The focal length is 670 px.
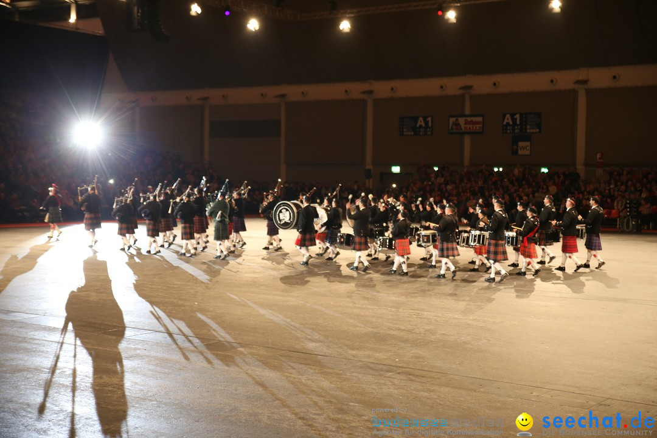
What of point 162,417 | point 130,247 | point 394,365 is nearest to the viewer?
point 162,417

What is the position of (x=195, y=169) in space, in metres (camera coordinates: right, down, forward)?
(-7.16, -2.67, 36.19)

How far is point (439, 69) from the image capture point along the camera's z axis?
32.1m

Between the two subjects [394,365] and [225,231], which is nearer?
[394,365]

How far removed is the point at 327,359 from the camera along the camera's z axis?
25.1 ft

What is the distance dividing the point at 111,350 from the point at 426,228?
9.34 metres

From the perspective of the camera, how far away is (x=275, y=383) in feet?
22.0

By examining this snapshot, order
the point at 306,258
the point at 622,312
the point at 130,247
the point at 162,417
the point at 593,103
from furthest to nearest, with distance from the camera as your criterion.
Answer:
the point at 593,103 → the point at 130,247 → the point at 306,258 → the point at 622,312 → the point at 162,417

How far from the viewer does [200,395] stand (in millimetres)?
6309

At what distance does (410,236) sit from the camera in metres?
16.9

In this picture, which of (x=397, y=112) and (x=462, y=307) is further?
(x=397, y=112)

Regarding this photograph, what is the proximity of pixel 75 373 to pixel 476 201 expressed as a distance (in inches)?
806

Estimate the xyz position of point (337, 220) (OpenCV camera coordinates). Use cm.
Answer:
(23, 4, 1633)

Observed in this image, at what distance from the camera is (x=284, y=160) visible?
36.9m

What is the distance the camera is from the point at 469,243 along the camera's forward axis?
15.1 meters

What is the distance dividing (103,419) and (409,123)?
96.2 feet

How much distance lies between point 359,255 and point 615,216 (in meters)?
14.7

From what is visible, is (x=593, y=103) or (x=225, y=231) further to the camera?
(x=593, y=103)

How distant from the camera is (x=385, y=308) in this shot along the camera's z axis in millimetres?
10727

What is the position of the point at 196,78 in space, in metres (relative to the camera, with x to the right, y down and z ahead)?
(-7.38, -7.83, 37.47)

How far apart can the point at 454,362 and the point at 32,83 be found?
29.4 meters

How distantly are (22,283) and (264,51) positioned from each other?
24.0m

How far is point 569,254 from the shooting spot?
1481 centimetres
